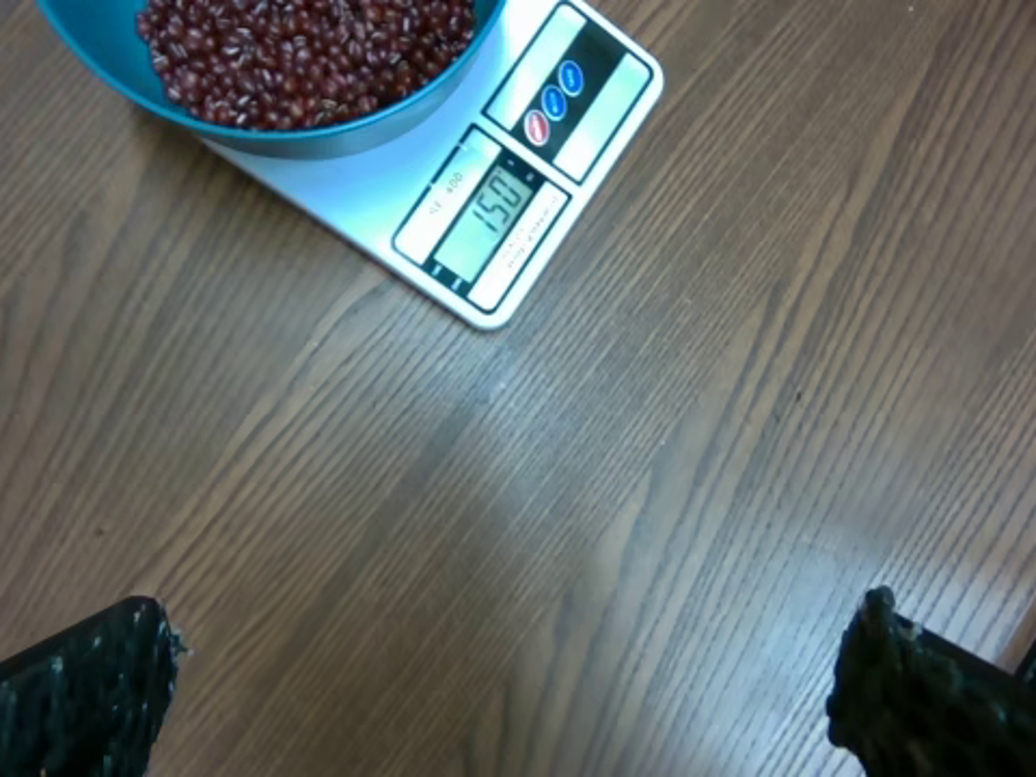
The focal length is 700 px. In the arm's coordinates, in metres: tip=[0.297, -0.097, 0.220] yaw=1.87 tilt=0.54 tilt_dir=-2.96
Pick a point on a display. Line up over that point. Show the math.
Display: at (497, 206)
Where the gripper would land: (478, 503)
Offset right in the image ≈ 0.006 m
Offset up in the image ≈ 0.133 m
Image right, in the arm's axes = (cos(yaw), sin(yaw)) = (cos(1.87), sin(1.87)) = (-0.295, 0.956)
Image up, in the arm's axes = (-sin(yaw), cos(yaw)) = (-0.956, -0.295)
Move = offset right × image right + offset up × image up = 0.006 × (-0.295, 0.956) + 0.133 × (-0.956, -0.295) = (-0.129, -0.033) m
Goal = tip + move = (0.297, -0.097) + (-0.129, -0.033) = (0.168, -0.130) m
Length of the move = √((-0.129)² + (-0.033)²) = 0.133 m
Already lined up (within 0.02 m)? 0.133 ≥ 0.02, so no
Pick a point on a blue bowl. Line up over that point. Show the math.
Blue bowl: at (117, 44)
Where the gripper would land: (478, 503)
Offset right in the image ≈ -0.136 m
Offset up in the image ≈ 0.171 m
Image right, in the arm's axes = (cos(yaw), sin(yaw)) = (cos(1.87), sin(1.87)) = (-0.295, 0.956)
Image up, in the arm's axes = (-sin(yaw), cos(yaw)) = (-0.956, -0.295)
Move = offset right × image right + offset up × image up = -0.136 × (-0.295, 0.956) + 0.171 × (-0.956, -0.295) = (-0.123, -0.180) m
Goal = tip + move = (0.297, -0.097) + (-0.123, -0.180) = (0.174, -0.277) m
Length of the move = √((-0.123)² + (-0.180)²) = 0.218 m
Already lined up (within 0.02 m)? 0.218 ≥ 0.02, so no
